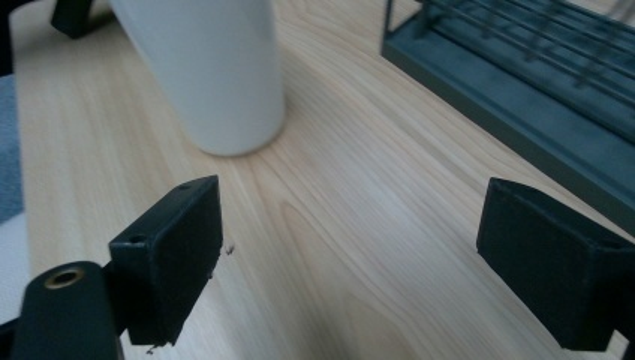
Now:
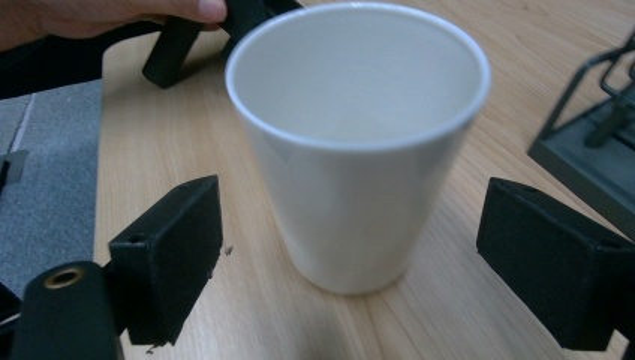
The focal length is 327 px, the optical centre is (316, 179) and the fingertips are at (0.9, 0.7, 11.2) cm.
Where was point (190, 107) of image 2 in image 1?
[103, 52]
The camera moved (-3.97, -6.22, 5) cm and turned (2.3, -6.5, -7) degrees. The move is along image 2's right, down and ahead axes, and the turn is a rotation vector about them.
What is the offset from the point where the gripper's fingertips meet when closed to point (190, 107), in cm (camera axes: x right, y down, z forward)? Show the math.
Same point in image 1: (103, 52)
Lens distortion: small
Without the rotation = (103, 52) rotated by (-2.3, 6.5, 7) degrees = (170, 53)
Parallax in y = 53 - 107 = -54 px
Pixels from centre = 53 - 179 = -126 px
Depth = (focal length * move down - pixels from centre * move ahead) / parallax = (327 * (-6.22) - (-126) * 5) / (-54) = (-2033.94 - (-630)) / (-54) = -1403.94 / (-54) = 26.0 cm
Right of the camera = (x - centre x) * depth / focal length = (190 - 316) * 26.0 / 327 = -10.0 cm
Down from the camera = (y - centre y) * depth / focal length = (107 - 179) * 26.0 / 327 = -5.7 cm
From the fingertips = (right, down, depth) - fingertips = (-10.0, -5.7, 26.0) - (0.9, 0.7, 11.2) = (-10.9, -6.4, 14.8) cm
Is that point where the fingertips would close? no
